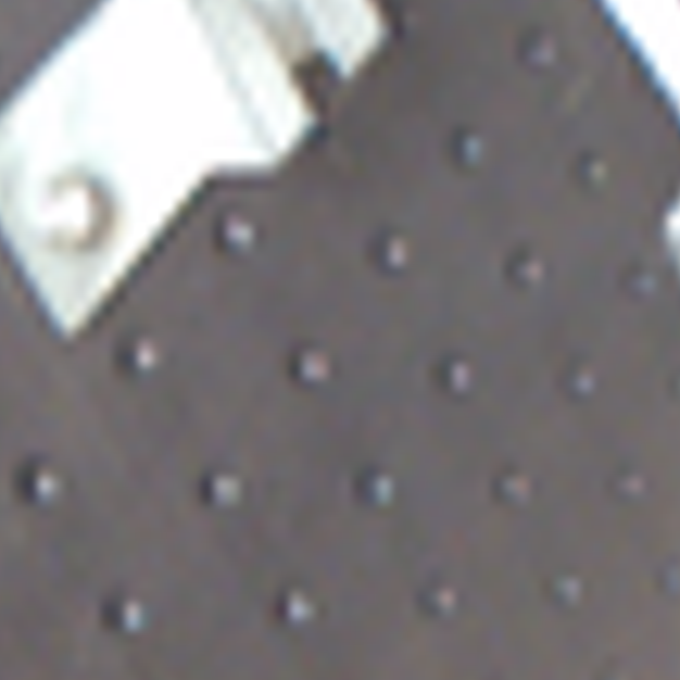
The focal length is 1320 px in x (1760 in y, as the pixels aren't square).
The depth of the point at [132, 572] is 23.2 cm.
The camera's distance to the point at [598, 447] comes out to 29.2 cm.
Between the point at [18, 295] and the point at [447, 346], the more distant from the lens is the point at [447, 346].
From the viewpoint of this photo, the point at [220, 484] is 24.3 cm away.
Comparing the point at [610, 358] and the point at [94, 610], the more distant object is the point at [610, 358].
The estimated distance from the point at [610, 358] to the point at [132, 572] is 11.7 cm.
